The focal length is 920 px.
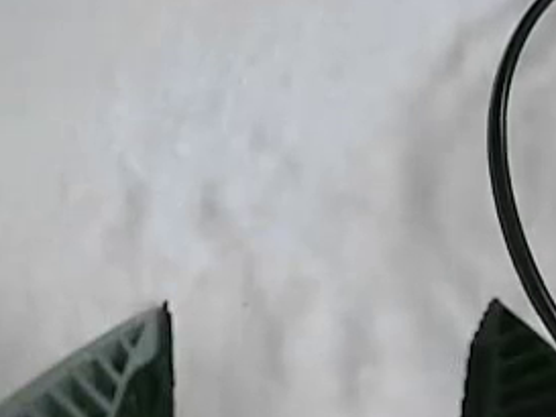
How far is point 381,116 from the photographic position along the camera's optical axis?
238 mm

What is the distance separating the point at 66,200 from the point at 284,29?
0.256 ft

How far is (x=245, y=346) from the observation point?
0.699 ft

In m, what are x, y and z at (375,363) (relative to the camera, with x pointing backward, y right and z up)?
(-0.206, 0.021, -0.034)

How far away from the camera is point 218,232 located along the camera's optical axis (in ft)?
0.753

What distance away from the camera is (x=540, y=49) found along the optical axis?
0.240m

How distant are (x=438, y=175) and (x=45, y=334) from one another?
4.07 inches

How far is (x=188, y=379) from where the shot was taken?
21.1cm

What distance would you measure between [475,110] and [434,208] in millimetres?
30

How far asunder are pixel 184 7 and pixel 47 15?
45mm

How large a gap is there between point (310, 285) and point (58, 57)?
11.1cm

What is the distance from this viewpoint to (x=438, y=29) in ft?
0.820

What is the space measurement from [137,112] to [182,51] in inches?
0.92

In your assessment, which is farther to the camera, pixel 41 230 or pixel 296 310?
pixel 41 230

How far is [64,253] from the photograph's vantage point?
0.771 feet

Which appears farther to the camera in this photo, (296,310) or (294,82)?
(294,82)

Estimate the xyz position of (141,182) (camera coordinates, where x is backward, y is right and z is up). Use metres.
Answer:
(-0.242, -0.036, 0.007)

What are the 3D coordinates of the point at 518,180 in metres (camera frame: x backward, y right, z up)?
(-0.222, 0.057, 0.007)

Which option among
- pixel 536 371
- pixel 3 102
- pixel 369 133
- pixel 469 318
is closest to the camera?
pixel 536 371

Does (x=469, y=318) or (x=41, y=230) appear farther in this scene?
(x=41, y=230)

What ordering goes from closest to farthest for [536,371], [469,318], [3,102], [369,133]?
1. [536,371]
2. [469,318]
3. [369,133]
4. [3,102]

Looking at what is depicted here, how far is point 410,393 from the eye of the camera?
0.201m

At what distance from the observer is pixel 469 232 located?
217mm
